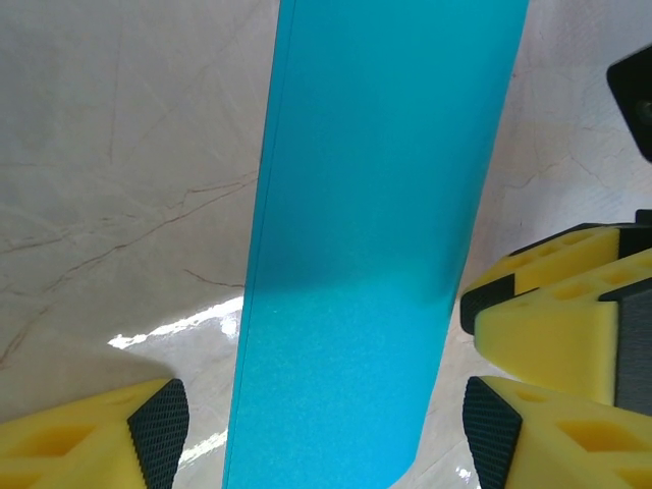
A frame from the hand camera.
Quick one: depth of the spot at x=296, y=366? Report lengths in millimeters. about 117 millimeters
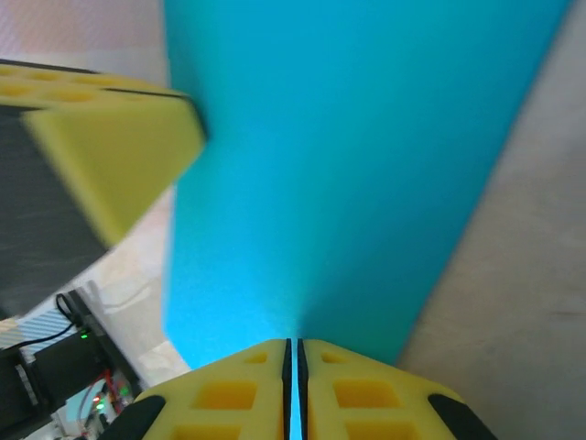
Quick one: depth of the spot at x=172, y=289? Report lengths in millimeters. about 171 millimeters
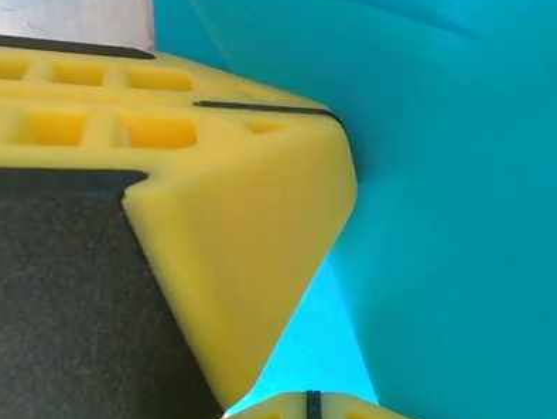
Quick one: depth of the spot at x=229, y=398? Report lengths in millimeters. about 72 millimeters
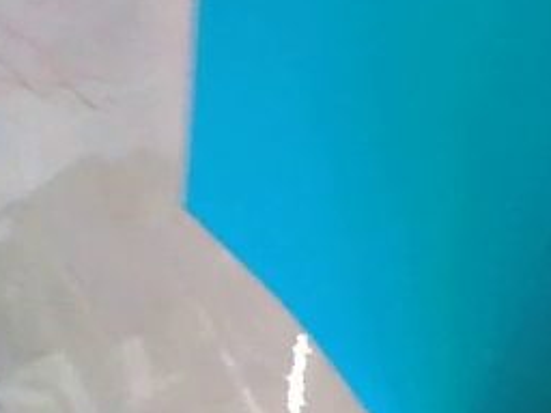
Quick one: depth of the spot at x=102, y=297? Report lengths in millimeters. about 184 millimeters
